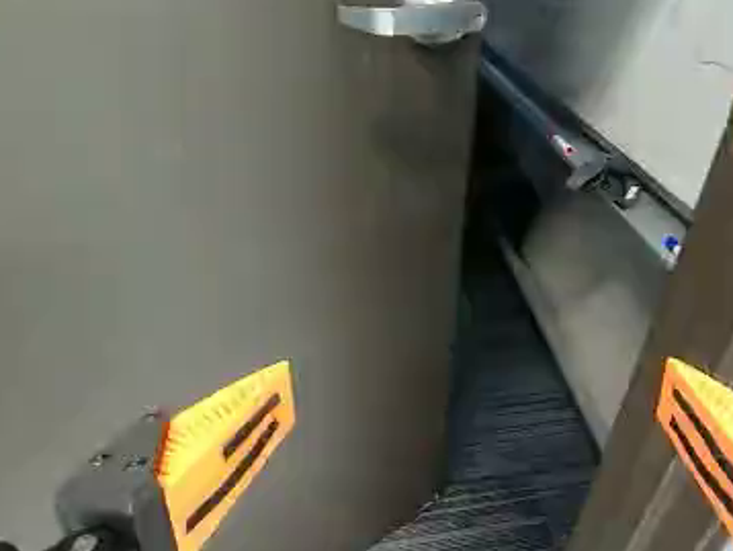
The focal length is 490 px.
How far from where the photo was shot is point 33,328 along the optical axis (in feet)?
1.65

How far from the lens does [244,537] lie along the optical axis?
0.83 m

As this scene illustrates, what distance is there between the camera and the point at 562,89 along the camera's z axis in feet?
3.81

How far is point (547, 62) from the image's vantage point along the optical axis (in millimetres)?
1246

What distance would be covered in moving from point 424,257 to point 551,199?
104.7 centimetres

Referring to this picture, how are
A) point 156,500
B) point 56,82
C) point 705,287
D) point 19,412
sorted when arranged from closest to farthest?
point 156,500, point 705,287, point 56,82, point 19,412

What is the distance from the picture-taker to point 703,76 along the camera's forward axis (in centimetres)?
65.6

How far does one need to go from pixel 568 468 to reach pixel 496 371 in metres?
0.35

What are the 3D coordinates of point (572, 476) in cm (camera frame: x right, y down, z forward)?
(50.2, 49.5, 113.7)

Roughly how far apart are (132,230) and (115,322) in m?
0.10

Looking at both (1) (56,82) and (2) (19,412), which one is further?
(2) (19,412)

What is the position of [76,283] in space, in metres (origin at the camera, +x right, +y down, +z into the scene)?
(-0.254, 0.006, 0.500)

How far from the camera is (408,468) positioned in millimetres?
999

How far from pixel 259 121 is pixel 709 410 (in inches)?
18.44

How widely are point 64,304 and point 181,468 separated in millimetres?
431

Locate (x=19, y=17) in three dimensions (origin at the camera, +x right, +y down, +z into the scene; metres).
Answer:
(-0.238, -0.181, 0.387)

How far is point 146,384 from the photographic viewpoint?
59.0cm

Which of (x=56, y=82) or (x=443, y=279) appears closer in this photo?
(x=56, y=82)

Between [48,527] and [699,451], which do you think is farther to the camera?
[48,527]

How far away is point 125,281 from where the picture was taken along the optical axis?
523 mm

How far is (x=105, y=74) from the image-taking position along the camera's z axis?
0.43m

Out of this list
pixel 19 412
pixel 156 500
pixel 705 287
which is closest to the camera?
pixel 156 500

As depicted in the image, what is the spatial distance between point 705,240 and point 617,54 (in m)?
0.79
